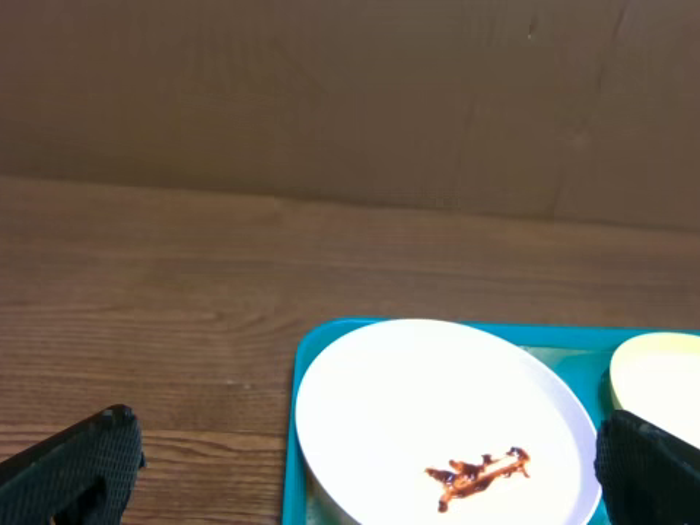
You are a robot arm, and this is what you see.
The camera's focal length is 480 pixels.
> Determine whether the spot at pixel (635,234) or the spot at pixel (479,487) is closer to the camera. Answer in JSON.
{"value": "spot at pixel (479,487)"}
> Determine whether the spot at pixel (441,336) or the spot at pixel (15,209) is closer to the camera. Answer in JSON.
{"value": "spot at pixel (441,336)"}
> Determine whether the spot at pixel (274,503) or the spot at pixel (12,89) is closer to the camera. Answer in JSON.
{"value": "spot at pixel (274,503)"}
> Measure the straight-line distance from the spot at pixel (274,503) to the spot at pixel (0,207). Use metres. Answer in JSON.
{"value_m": 0.469}
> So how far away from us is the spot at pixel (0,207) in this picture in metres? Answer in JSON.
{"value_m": 0.523}
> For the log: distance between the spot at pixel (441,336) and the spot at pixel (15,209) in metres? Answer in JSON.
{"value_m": 0.474}
